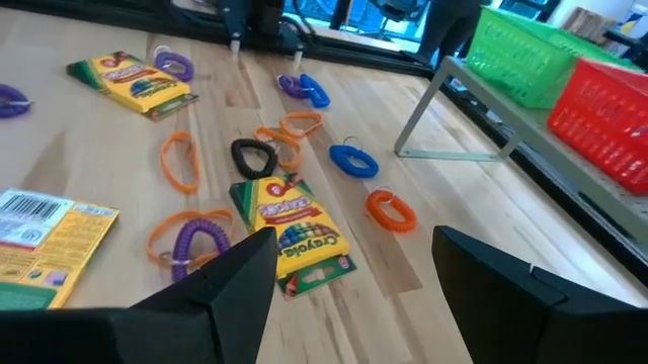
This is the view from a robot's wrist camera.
- Can you estimate how wide the orange coil seen at column 381, row 197 actually is?
A) 2.6 centimetres
B) 0.6 centimetres
C) 5.6 centimetres
D) 1.2 centimetres
- C) 5.6 centimetres
- The purple coil seen at column 167, row 59 or the orange coil seen at column 381, row 197, farther from camera?
A) the purple coil
B) the orange coil
- A) the purple coil
- Give me the depth of the red basket.
A) 25.0 centimetres
B) 48.8 centimetres
- A) 25.0 centimetres
- Not the pixel distance, the real one: how far is the red basket seen at column 597, row 120 from the purple coil seen at column 167, row 59?
A) 25.3 centimetres
B) 47.3 centimetres
- B) 47.3 centimetres
